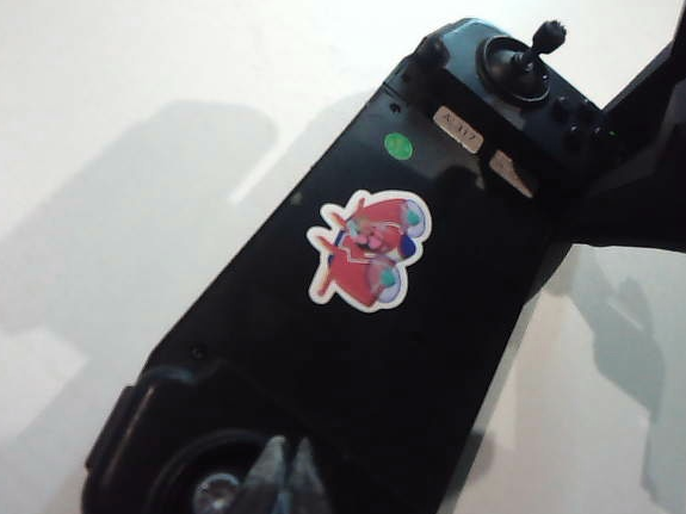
Operator: camera to the spot at column 329, row 489 distance pls
a) 12.0 cm
b) 19.3 cm
Robot: a)
Operator: Depth estimate for the spot at column 226, row 453, please.
a) 40.4 cm
b) 17.5 cm
c) 11.5 cm
d) 26.6 cm
Robot: c)
Operator: From the camera, how far is the spot at column 199, row 55?
a) 18.9 cm
b) 76.3 cm
c) 9.4 cm
d) 38.0 cm
Robot: a)
Operator: Am I right that the spot at column 141, row 406 is closer to the camera than the spot at column 140, row 149, or not?
a) No
b) Yes
Robot: b)
Operator: how far away is the spot at column 538, row 32 from the camera in this shot
a) 18.2 cm
b) 35.6 cm
c) 69.6 cm
d) 136.0 cm
Robot: a)
Operator: Depth of the spot at column 533, row 426 from the viewer?
a) 19.7 cm
b) 37.6 cm
Robot: a)
Operator: What's the spatial distance between the spot at column 533, row 426 and the spot at column 226, row 453?
a) 8.5 cm
b) 12.5 cm
Robot: b)
